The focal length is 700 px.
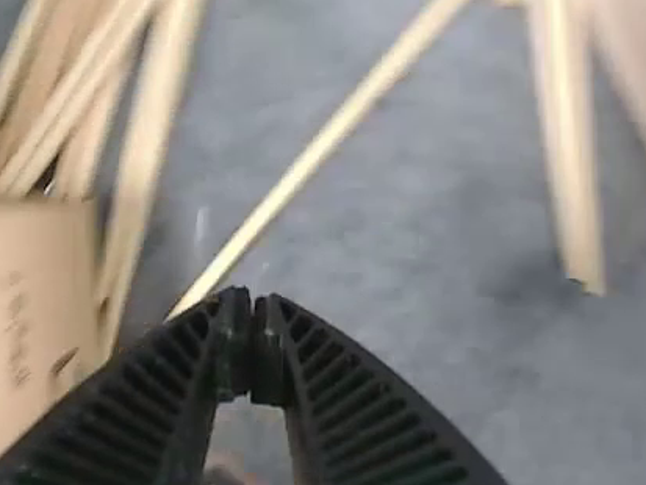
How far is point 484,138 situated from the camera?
254 millimetres

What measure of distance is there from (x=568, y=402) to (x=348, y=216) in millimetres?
108

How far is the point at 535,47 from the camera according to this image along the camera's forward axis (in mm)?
250

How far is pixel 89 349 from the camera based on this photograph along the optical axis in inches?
8.32

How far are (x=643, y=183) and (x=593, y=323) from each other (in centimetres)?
5.4

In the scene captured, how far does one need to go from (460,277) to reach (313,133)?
0.07m

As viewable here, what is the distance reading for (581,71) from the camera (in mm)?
252

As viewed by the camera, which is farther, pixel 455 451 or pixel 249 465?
pixel 249 465

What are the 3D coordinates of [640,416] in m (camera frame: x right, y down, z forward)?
(0.118, 0.065, 0.271)

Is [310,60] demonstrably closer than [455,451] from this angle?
No

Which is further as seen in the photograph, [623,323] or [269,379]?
[623,323]

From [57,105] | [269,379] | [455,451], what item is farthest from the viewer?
[57,105]

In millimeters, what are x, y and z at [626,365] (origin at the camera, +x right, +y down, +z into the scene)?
(113, 45, 268)

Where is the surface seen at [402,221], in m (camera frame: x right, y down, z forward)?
(0.029, -0.008, 0.255)

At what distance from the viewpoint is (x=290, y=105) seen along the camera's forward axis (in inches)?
9.73

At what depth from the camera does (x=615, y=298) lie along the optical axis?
10.43 inches

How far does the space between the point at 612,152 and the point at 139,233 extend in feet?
0.57

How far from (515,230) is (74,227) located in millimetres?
153

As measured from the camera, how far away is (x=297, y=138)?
0.25 m

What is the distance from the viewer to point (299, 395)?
10.7 cm

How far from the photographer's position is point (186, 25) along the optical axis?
0.782ft

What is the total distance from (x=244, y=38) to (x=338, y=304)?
10.1 centimetres

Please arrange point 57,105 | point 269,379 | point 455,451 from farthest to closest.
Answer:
1. point 57,105
2. point 269,379
3. point 455,451
